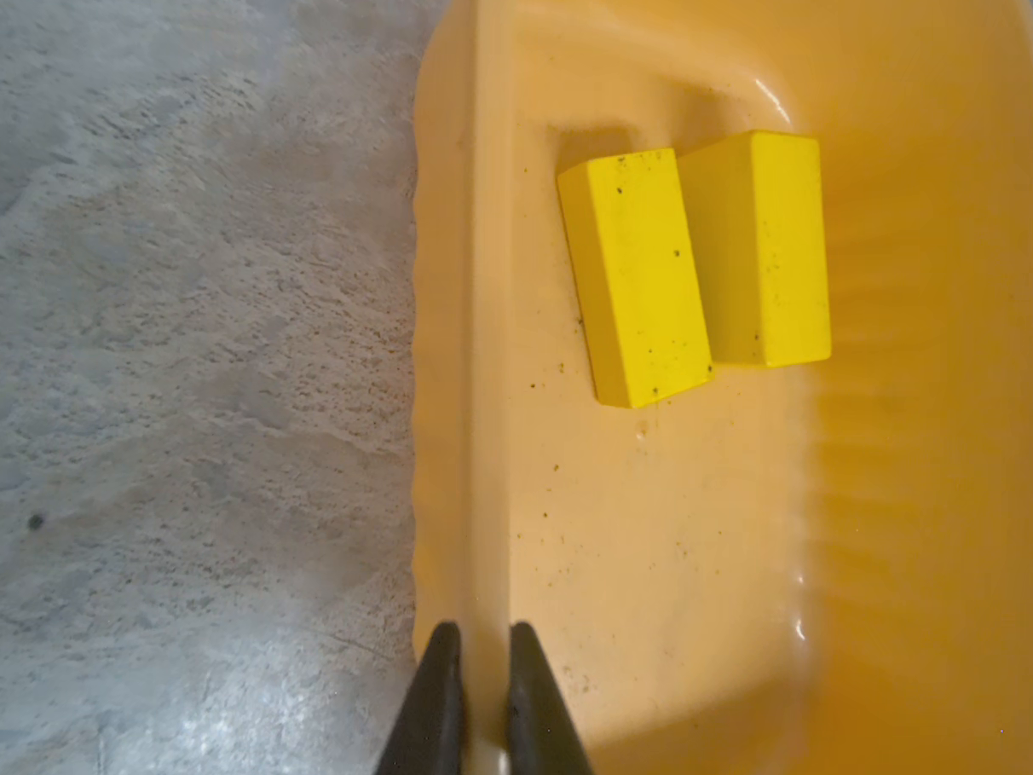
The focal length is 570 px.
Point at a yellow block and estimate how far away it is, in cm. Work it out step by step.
Location: (621, 195)
Endpoints: (578, 289), (694, 268)
Apparent size = √((694 − 578)² + (289 − 268)²) = 118 px
True size ≈ 3.4 cm
Distance = focal length × true size ÷ apparent size = 570 × 3.4 ÷ 118 = 16.4 cm
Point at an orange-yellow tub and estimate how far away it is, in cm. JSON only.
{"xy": [775, 554], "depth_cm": 19.7}
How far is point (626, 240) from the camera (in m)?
0.15
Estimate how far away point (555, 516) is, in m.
0.16
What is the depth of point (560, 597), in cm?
15.6
